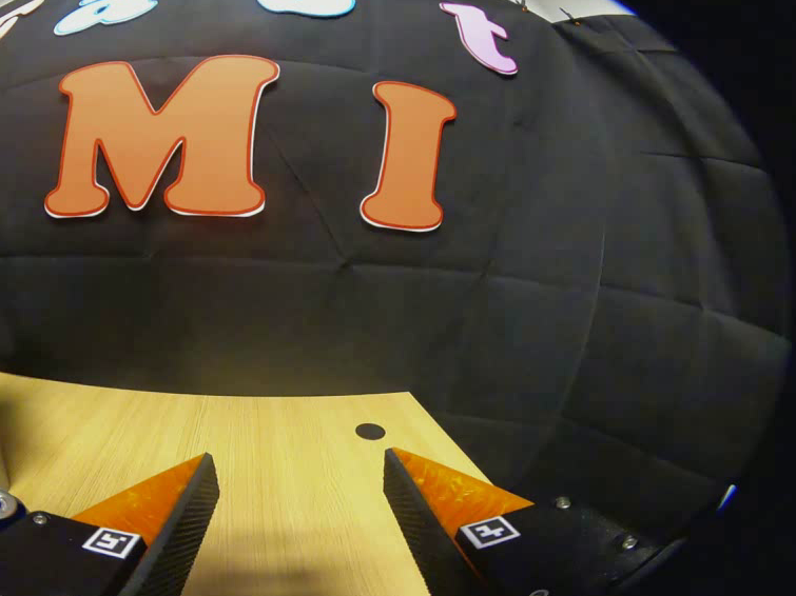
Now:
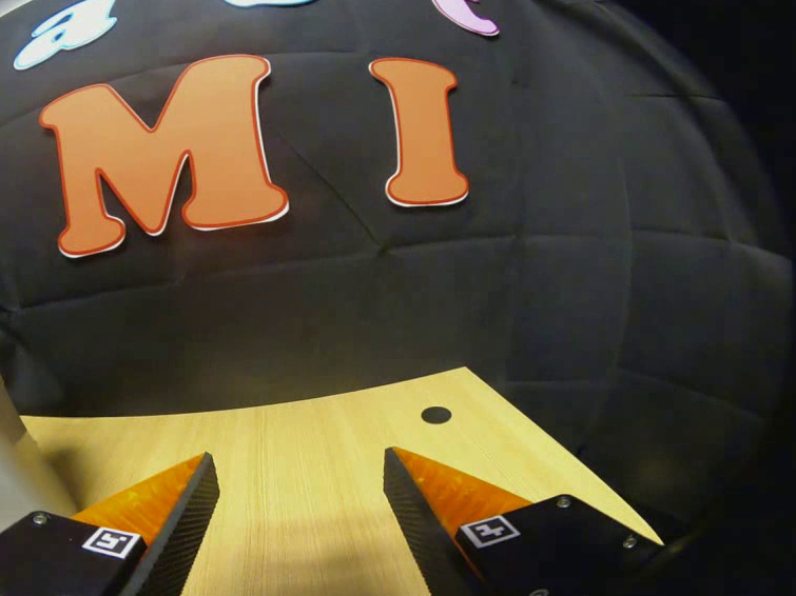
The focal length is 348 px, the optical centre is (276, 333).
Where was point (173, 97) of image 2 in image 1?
[183, 85]
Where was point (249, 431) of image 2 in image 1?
[187, 417]
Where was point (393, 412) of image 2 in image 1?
[330, 423]
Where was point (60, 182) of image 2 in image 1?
[61, 145]
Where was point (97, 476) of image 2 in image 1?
[31, 435]
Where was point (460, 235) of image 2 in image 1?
[424, 263]
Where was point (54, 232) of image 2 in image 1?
[43, 190]
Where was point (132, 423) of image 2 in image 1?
[73, 391]
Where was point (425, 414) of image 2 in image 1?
[360, 429]
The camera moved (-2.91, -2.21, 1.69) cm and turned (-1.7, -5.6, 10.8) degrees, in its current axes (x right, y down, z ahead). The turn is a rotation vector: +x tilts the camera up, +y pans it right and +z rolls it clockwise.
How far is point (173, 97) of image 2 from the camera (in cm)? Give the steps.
In image 1: (183, 85)
Lens distortion: too large to triangulate
Estimated depth ~ 35.8 cm
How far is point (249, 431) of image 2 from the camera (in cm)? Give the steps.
In image 1: (187, 417)
Lens distortion: too large to triangulate
Estimated depth ~ 56.3 cm
